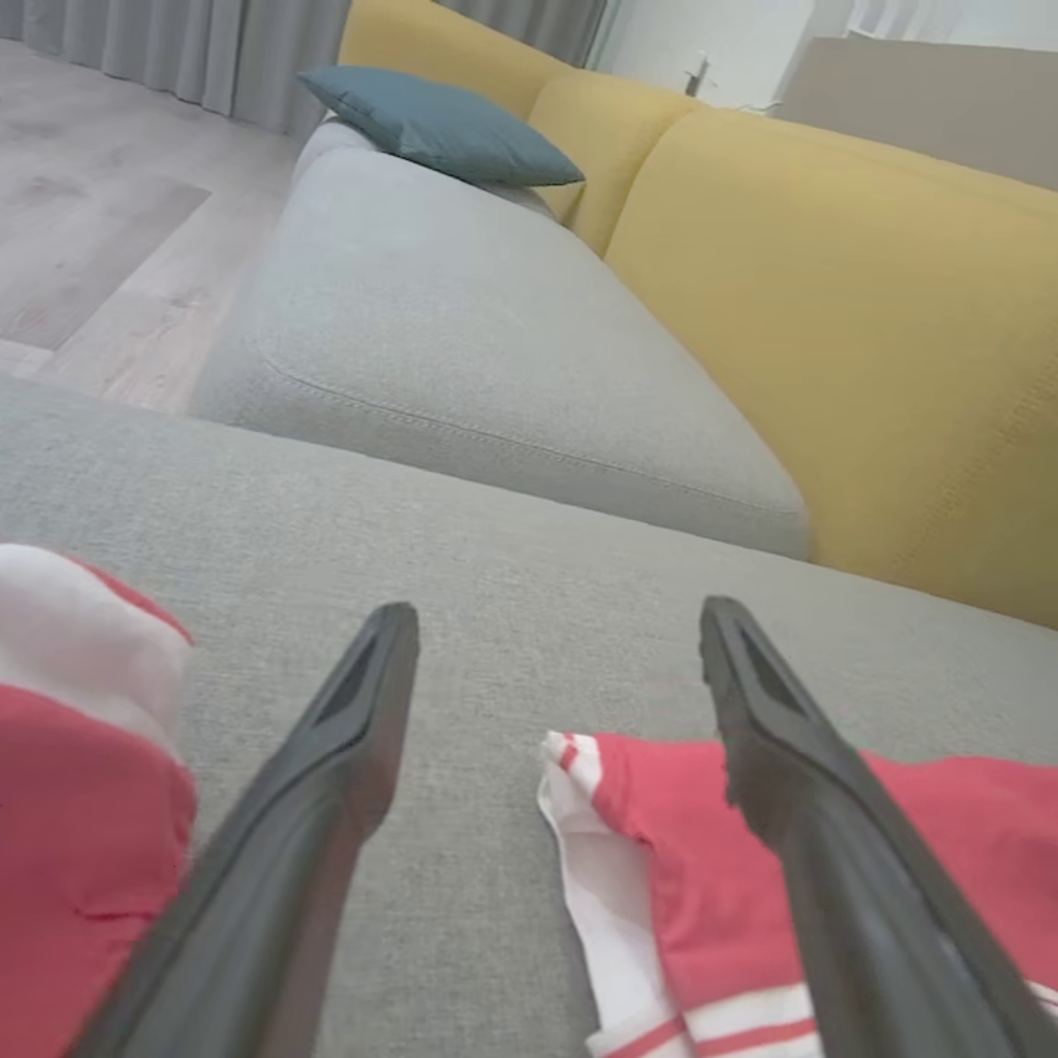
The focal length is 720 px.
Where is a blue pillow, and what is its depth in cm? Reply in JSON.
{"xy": [432, 122], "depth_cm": 142.4}
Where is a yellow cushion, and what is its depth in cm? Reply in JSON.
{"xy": [988, 354], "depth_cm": 61.3}
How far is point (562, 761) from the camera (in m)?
0.19
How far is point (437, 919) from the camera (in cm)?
18.2
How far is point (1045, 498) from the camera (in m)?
0.63
